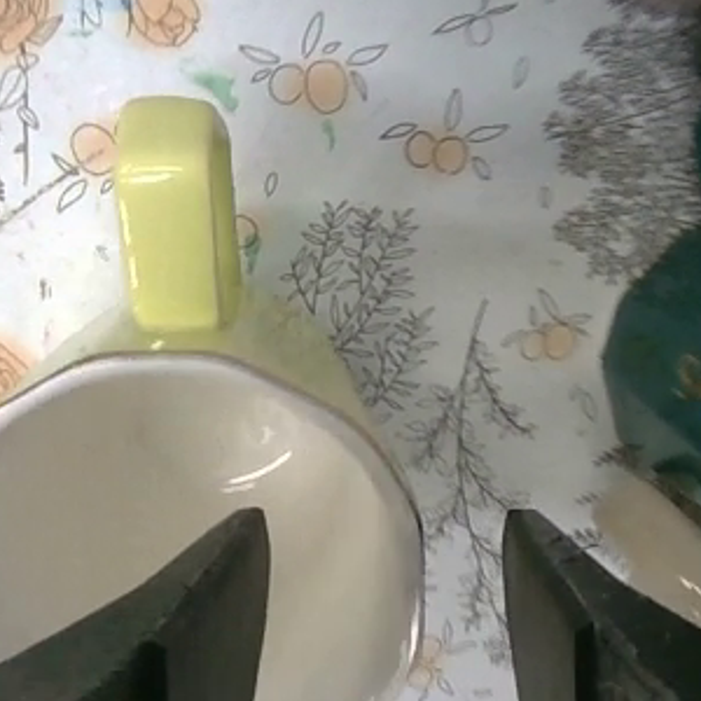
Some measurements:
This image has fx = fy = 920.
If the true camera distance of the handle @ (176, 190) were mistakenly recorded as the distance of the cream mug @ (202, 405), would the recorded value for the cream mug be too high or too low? too low
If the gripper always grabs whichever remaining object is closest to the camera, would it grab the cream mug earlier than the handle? no
